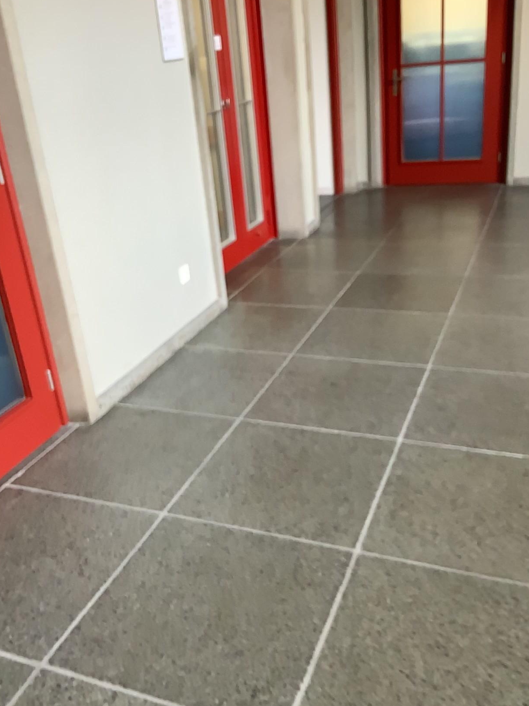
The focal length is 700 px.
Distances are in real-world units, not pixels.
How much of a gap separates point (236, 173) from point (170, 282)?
1.53m

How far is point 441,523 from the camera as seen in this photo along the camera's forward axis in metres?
2.30

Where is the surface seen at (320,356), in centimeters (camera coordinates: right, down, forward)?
(28, 2, 354)

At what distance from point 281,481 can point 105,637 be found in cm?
88

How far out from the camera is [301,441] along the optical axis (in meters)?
2.82

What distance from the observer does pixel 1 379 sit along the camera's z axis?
268 centimetres

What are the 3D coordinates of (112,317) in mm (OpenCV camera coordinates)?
(-710, -164, 3253)

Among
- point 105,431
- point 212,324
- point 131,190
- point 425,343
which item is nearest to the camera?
point 105,431

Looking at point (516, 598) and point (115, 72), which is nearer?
point (516, 598)

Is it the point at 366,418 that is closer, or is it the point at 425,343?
the point at 366,418

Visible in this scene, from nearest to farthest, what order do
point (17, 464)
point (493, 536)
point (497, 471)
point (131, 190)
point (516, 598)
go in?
point (516, 598) < point (493, 536) < point (497, 471) < point (17, 464) < point (131, 190)

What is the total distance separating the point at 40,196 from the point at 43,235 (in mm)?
153

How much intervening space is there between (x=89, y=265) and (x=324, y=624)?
1855 mm

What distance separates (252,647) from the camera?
1.88 m

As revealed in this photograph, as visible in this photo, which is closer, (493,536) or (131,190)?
(493,536)

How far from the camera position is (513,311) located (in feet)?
12.7

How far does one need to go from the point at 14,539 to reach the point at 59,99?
171cm

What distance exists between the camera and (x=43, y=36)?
106 inches

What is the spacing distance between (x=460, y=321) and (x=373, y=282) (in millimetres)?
839

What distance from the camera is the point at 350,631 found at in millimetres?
1908

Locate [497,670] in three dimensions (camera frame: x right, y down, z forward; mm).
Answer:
(581, 793, 1756)

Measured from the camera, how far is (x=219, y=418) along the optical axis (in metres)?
3.06

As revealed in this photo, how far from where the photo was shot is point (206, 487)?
2585 mm
